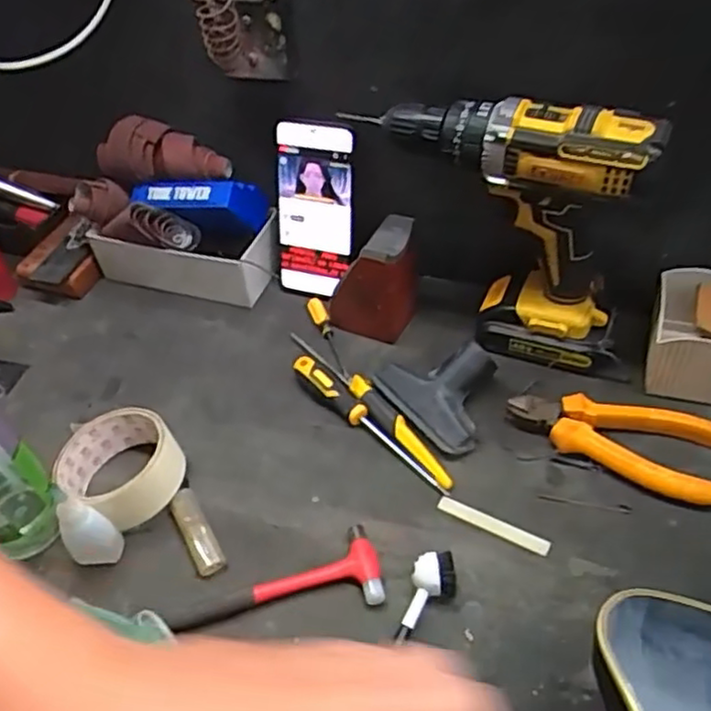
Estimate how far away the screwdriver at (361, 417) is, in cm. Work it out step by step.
Edges: (297, 357), (444, 494)
True span across the view ≈ 15.7 cm
Apparent span = √((444 - 297)² + (494 - 357)²) = 201 px
Focal length ≈ 690 px
Distance from the camera = focal length · true span / apparent span = 690 · 15.7 / 201 = 53.9 cm
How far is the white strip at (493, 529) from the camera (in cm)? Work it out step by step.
Edges: (438, 501), (549, 550)
True span across the view ≈ 8.4 cm
Apparent span = √((549 - 438)² + (550 - 501)²) = 121 px
Distance from the camera = focal length · true span / apparent span = 690 · 8.4 / 121 = 47.9 cm
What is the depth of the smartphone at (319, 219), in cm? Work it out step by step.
Edges: (314, 121), (314, 295)
True span across the view ≈ 15.8 cm
Apparent span = 295 - 121 = 174 px
Distance from the camera = focal length · true span / apparent span = 690 · 15.8 / 174 = 62.7 cm
